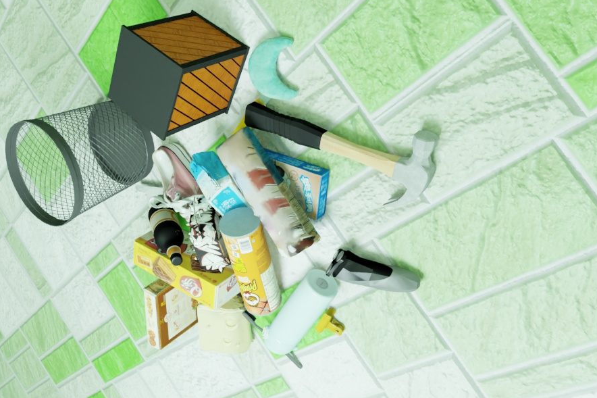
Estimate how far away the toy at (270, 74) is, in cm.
103.1
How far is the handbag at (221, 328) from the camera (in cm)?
129.9
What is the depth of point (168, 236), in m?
1.228
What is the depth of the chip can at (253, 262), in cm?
114.3
